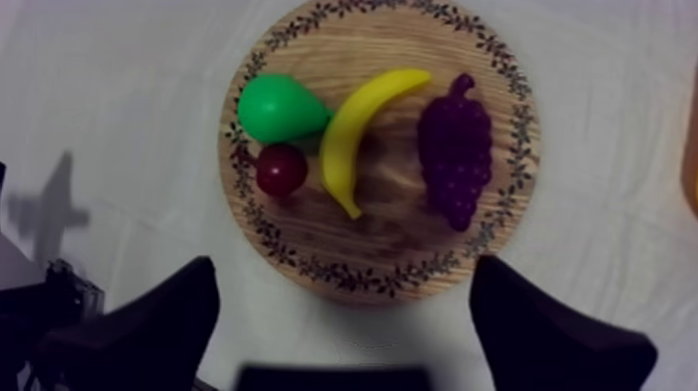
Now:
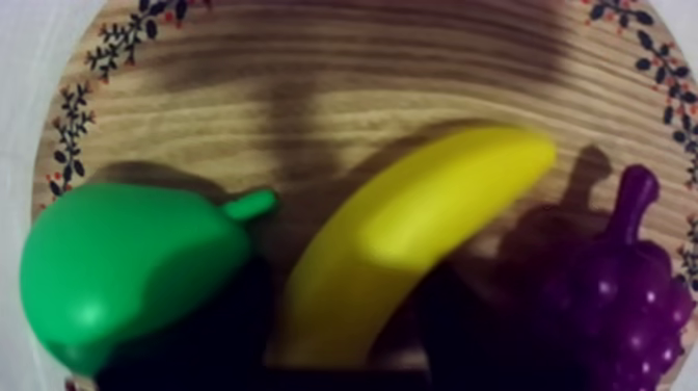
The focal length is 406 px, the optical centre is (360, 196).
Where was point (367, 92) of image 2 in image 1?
[371, 59]
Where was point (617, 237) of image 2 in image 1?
[455, 95]
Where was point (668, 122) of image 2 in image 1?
[494, 66]
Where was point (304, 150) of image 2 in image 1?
[349, 78]
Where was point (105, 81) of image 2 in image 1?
[273, 51]
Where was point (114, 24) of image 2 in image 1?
[279, 31]
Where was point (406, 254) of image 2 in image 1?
[377, 93]
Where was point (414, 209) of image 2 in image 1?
[380, 81]
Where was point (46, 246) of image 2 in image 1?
[260, 84]
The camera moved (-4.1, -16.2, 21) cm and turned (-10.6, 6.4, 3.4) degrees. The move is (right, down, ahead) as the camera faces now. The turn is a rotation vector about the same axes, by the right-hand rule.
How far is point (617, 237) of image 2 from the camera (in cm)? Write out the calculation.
Match in image 1: (455, 95)
Lens distortion: too large to triangulate
Estimated depth: about 10.5 cm
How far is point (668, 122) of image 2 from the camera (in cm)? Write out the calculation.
Match in image 1: (494, 66)
Lens distortion: too large to triangulate
Estimated depth: about 12.2 cm
